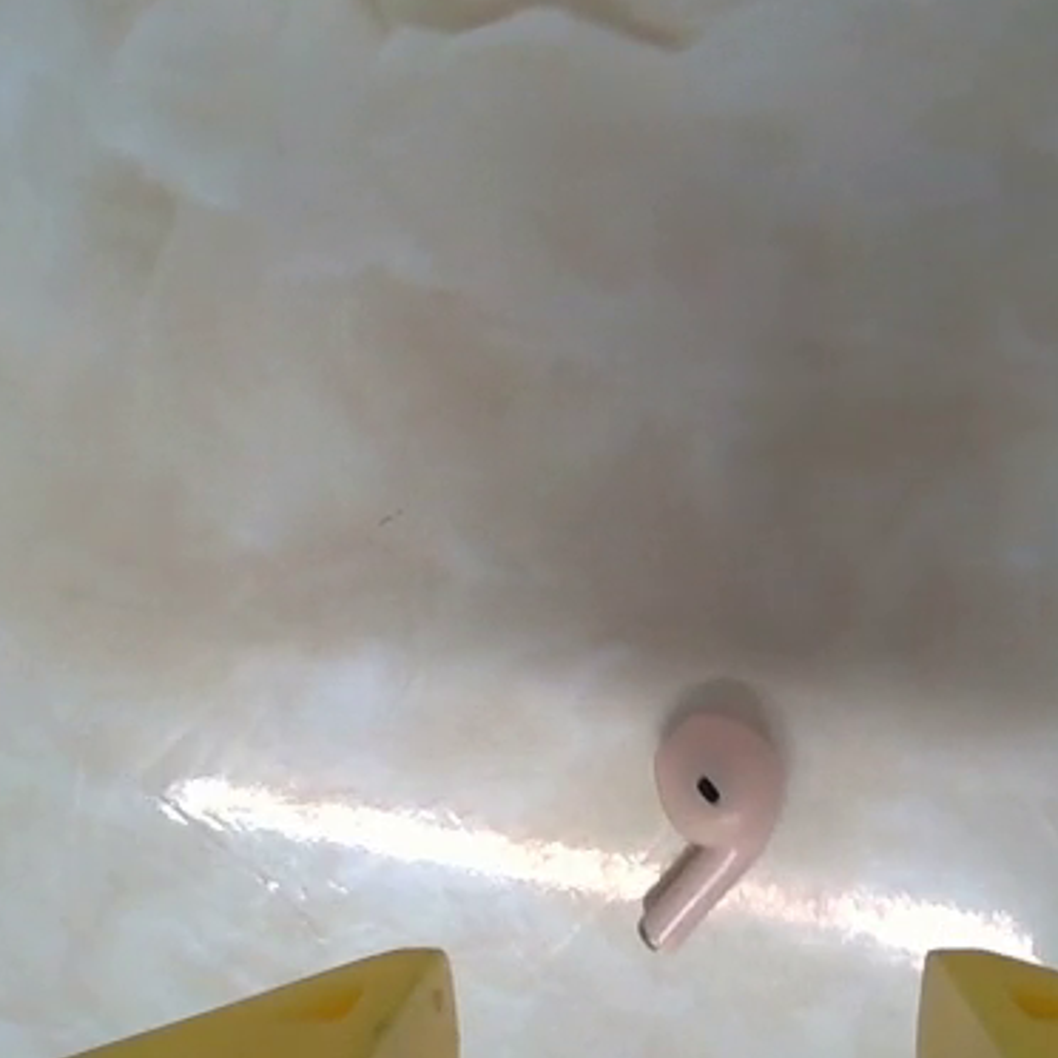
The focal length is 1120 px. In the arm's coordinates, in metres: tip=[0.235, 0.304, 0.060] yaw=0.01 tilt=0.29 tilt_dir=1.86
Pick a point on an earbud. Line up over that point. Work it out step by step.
Earbud: pixel (718, 766)
Going straight down, the gripper lands at: (718, 781)
Error right in the image ≈ -0.001 m
Error up in the image ≈ 0.002 m
Image right, in the arm's axes = (cos(yaw), sin(yaw)) = (cos(0.01), sin(0.01)) = (1.000, 0.010)
Image up, in the arm's axes = (-sin(yaw), cos(yaw)) = (-0.010, 1.000)
Move = error right × image right + error up × image up = -0.001 × (1.000, 0.010) + 0.002 × (-0.010, 1.000) = (-0.001, 0.002) m
Goal = tip + move = (0.235, 0.304) + (-0.001, 0.002) = (0.234, 0.306) m
Distance to move = √((-0.001)² + 0.002²) = 0.002 m
Lined up to begin with (within 0.02 m)? 0.002 < 0.02, so yes
